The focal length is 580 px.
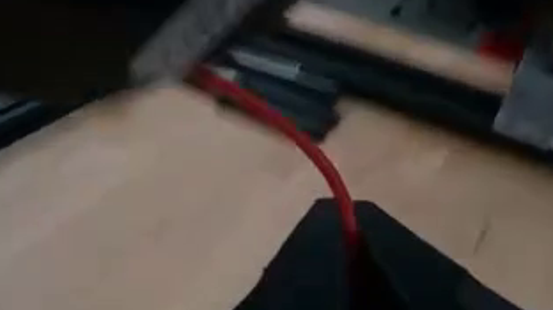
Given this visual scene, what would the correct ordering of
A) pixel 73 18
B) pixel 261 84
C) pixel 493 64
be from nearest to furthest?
pixel 73 18 < pixel 261 84 < pixel 493 64

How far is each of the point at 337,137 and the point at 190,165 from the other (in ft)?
0.384

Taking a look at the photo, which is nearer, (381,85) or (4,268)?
(4,268)

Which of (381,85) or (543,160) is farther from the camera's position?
(381,85)

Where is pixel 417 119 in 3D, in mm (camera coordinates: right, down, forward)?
(118, -30, 475)

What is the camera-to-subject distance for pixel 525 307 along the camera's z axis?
31.7cm

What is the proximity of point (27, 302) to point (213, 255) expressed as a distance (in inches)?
3.78

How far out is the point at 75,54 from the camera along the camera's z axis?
75mm

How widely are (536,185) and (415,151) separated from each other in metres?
0.091

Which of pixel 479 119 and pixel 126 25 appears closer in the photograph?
pixel 126 25

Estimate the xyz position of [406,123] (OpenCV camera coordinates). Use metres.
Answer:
(0.108, -0.027, 0.468)

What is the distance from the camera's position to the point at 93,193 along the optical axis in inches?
14.13

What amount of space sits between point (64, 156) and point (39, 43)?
1.098ft

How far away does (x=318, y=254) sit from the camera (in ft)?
0.265

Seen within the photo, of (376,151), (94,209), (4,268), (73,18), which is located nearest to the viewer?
(73,18)

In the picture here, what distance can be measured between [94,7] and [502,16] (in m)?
0.091

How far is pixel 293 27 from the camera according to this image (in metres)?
0.573

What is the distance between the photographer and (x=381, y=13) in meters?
2.781

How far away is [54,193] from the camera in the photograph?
0.355m

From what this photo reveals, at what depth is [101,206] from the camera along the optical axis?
35.1cm

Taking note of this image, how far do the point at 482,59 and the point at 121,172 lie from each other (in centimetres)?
39.1

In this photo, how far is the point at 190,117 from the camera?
1.455 ft

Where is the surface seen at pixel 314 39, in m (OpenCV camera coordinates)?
(0.037, -0.112, 0.553)
